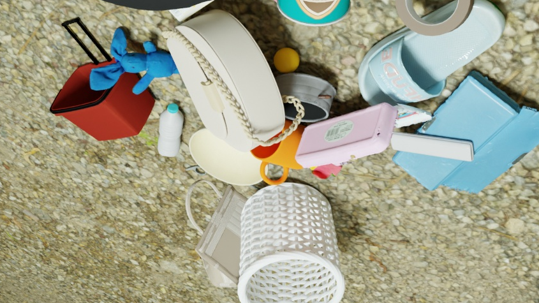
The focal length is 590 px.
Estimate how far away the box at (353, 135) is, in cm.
90.3
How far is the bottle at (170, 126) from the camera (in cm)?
112.2
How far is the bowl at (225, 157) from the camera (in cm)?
106.5
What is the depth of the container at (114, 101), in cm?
104.3
